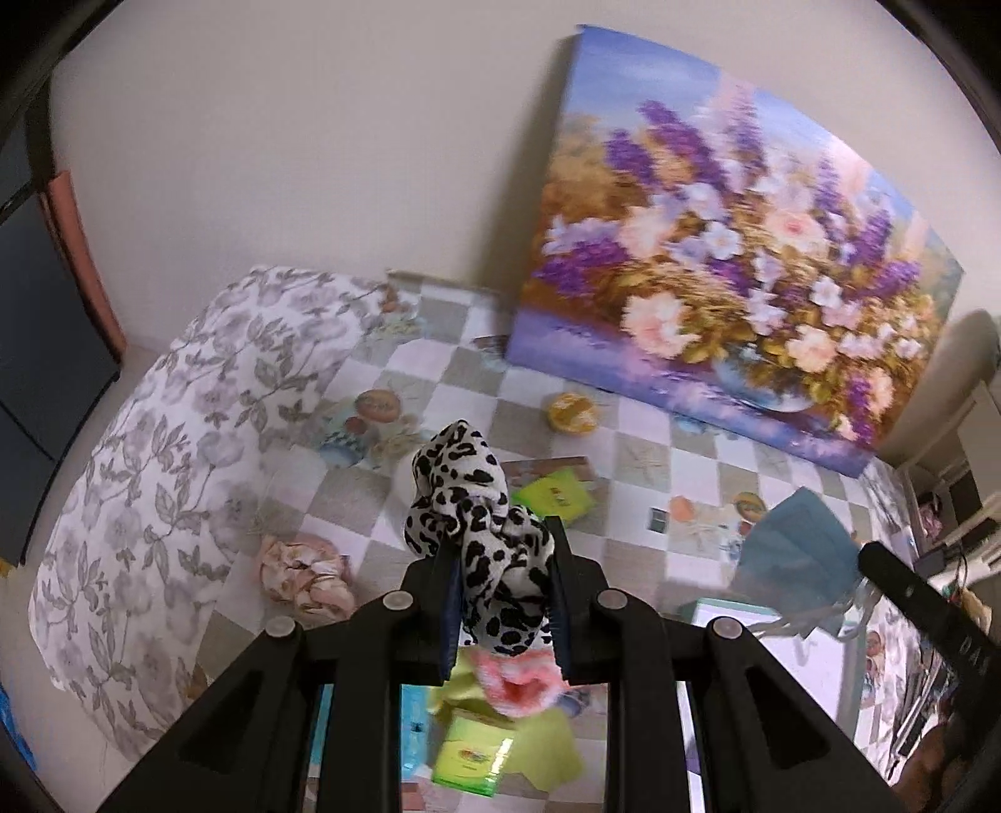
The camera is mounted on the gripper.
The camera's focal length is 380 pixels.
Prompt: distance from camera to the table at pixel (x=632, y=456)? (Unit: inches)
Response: The depth is 15.2 in.

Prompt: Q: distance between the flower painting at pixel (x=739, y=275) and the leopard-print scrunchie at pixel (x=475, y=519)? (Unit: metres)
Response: About 0.376 m apart.

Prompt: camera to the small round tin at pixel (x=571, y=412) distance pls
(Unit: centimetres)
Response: I'd say 38.7 cm.

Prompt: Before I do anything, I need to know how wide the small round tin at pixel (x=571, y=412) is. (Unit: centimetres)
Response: Probably around 5.6 cm.

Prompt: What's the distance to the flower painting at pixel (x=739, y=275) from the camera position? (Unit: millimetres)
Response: Depth: 316 mm.

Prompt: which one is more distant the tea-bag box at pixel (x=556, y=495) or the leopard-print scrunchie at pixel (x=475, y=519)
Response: The tea-bag box is the farther one.

